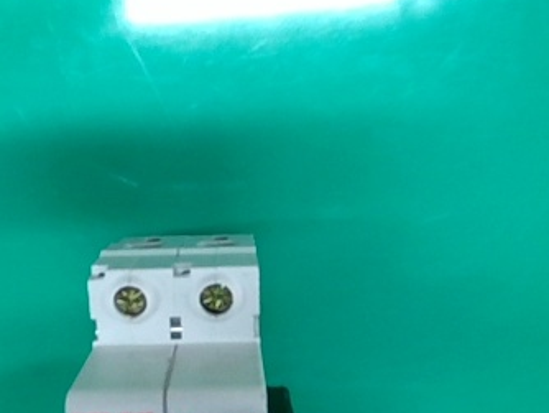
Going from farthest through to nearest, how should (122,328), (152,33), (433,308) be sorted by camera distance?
(433,308) → (152,33) → (122,328)

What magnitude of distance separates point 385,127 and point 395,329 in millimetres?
60

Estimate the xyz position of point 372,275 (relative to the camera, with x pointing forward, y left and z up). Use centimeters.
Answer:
(18.8, -2.8, -2.0)

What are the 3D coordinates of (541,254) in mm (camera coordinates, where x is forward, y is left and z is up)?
(190, -77, -14)

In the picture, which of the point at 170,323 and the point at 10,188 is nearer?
the point at 170,323

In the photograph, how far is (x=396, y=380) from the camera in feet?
0.641

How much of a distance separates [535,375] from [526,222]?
0.156ft

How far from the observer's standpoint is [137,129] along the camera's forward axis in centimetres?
17.5

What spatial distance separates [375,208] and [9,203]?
0.105 metres

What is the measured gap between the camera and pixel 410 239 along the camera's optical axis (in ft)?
0.613

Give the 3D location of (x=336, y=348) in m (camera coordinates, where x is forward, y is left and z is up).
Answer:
(0.192, -0.018, -0.042)

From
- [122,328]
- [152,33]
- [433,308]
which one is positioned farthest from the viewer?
[433,308]

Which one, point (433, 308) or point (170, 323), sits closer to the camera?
point (170, 323)

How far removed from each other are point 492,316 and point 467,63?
2.93 inches

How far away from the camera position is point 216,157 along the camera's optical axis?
0.178 m

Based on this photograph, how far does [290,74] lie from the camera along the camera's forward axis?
0.574ft

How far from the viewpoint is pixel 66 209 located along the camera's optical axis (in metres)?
0.179

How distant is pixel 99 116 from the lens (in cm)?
17.4

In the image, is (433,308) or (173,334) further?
(433,308)

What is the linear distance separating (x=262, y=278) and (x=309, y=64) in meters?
0.062

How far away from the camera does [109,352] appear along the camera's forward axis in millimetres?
131

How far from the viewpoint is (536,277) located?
192mm

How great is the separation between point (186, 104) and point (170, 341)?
0.069 m
